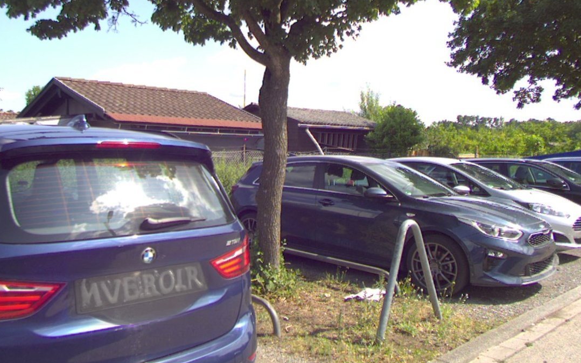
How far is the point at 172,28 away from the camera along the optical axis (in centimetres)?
653

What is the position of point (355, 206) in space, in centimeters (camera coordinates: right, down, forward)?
(76, 29, 667)

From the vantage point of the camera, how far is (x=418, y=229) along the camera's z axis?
619 centimetres

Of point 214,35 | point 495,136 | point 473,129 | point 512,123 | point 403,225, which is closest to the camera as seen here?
point 214,35

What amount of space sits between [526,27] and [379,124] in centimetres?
546

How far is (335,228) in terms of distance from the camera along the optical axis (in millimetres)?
6844

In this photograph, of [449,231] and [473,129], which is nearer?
[449,231]

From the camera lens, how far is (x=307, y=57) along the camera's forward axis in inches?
231

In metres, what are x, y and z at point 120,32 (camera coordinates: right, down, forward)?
(-2.06, -1.74, 6.19)

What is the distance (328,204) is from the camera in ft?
22.7

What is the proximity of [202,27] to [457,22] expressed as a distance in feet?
47.9

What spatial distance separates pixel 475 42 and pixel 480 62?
714mm

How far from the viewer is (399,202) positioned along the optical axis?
21.0ft

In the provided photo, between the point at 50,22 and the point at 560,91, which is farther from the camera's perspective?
the point at 560,91

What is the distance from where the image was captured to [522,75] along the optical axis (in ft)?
62.9

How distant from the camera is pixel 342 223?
674 centimetres

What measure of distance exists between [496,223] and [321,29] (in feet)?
8.52

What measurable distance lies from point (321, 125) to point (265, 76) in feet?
38.0

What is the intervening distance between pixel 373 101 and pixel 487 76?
36.1 metres

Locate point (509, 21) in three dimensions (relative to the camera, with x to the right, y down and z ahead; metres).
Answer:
(5.85, -4.18, 15.24)

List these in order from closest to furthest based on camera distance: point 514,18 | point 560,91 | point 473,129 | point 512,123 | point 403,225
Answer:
point 403,225 < point 514,18 < point 560,91 < point 473,129 < point 512,123

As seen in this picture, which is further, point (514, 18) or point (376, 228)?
point (514, 18)

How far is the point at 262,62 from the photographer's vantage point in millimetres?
5417
